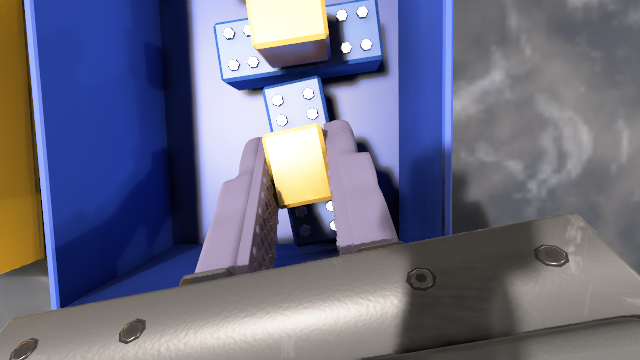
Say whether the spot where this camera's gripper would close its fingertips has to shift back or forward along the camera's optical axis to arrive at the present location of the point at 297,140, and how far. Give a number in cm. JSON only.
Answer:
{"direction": "back", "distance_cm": 2.3}

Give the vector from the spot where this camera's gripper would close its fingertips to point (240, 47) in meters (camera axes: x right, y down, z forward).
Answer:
(-0.028, -0.047, 0.011)

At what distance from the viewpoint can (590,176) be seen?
18.7 cm

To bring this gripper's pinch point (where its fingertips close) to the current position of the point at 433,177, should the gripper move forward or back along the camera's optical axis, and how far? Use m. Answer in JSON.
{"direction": "back", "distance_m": 0.034}

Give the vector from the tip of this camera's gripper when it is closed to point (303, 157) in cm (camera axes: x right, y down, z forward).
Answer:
(0.2, 0.5, -2.3)

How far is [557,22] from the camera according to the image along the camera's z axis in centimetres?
18.2

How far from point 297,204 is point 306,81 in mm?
60

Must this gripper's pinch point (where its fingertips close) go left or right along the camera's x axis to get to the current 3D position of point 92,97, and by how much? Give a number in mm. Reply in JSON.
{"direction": "left", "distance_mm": 79}

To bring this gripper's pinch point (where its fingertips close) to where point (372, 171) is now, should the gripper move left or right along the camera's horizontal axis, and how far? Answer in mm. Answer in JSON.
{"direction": "right", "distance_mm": 24}

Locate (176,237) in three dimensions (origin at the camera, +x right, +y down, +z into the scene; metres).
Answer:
(-0.080, 0.032, 0.200)

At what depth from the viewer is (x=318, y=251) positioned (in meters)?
0.179

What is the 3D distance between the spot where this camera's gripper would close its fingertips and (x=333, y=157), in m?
0.033

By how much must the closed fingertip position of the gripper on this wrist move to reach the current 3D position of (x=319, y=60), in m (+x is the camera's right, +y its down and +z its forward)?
(0.008, -0.040, 0.007)

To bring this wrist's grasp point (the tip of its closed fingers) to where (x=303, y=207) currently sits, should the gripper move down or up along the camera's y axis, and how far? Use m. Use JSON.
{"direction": "down", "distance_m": 0.025}

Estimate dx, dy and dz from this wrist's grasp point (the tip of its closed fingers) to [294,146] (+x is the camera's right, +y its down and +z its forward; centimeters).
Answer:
(-0.1, 0.1, -2.3)

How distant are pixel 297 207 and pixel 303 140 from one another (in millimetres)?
46

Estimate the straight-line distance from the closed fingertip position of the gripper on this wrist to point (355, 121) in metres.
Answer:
0.049

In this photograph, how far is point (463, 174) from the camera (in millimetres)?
191

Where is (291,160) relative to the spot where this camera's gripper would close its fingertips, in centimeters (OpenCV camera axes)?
(-0.2, 0.6, -2.3)

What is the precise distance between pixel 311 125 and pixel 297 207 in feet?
0.161
